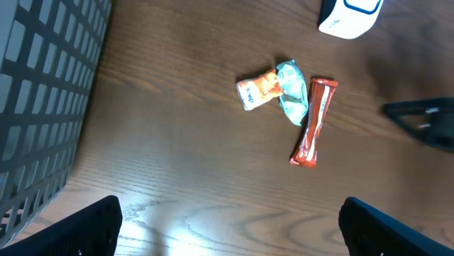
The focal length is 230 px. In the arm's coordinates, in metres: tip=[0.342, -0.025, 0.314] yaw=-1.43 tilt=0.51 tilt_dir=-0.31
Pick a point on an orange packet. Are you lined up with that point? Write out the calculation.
Orange packet: pixel (323, 86)
Where the gripper would land: (184, 147)
Gap right in the image ≈ 0.262 m
Gap up in the image ≈ 0.117 m
Image right, in the arm's axes = (cos(yaw), sin(yaw)) = (cos(-1.43), sin(-1.43)) = (0.140, -0.990)
Image up, in the arm's axes = (-sin(yaw), cos(yaw)) = (0.990, 0.140)
Move = gap right × image right + gap up × image up = 0.262 × (0.140, -0.990) + 0.117 × (0.990, 0.140) = (0.153, -0.243) m
New position = tip + move = (0.342, -0.025) + (0.153, -0.243) = (0.495, -0.268) m
Length of the move = √(0.153² + (-0.243)²) = 0.287 m
Lined up (within 0.02 m)? 0.287 ≥ 0.02, so no
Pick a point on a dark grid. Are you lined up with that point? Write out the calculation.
Dark grid: pixel (41, 116)
Where the gripper would land: (184, 147)
Gap right in the image ≈ -0.138 m
Gap up in the image ≈ 0.042 m
Image right, in the arm's axes = (cos(yaw), sin(yaw)) = (cos(-1.43), sin(-1.43)) = (0.140, -0.990)
Image up, in the arm's axes = (-sin(yaw), cos(yaw)) = (0.990, 0.140)
Move = gap right × image right + gap up × image up = -0.138 × (0.140, -0.990) + 0.042 × (0.990, 0.140) = (0.022, 0.143) m
New position = tip + move = (0.342, -0.025) + (0.022, 0.143) = (0.364, 0.118) m
Length of the move = √(0.022² + 0.143²) = 0.145 m
Lined up (within 0.02 m)? 0.145 ≥ 0.02, so no
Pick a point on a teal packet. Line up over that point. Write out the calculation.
Teal packet: pixel (291, 78)
Where the gripper would land: (184, 147)
Gap right in the image ≈ 0.178 m
Gap up in the image ≈ 0.121 m
Image right, in the arm's axes = (cos(yaw), sin(yaw)) = (cos(-1.43), sin(-1.43)) = (0.140, -0.990)
Image up, in the arm's axes = (-sin(yaw), cos(yaw)) = (0.990, 0.140)
Move = gap right × image right + gap up × image up = 0.178 × (0.140, -0.990) + 0.121 × (0.990, 0.140) = (0.145, -0.159) m
New position = tip + move = (0.342, -0.025) + (0.145, -0.159) = (0.487, -0.184) m
Length of the move = √(0.145² + (-0.159)²) = 0.215 m
Lined up before the move (within 0.02 m)? 0.215 ≥ 0.02, so no
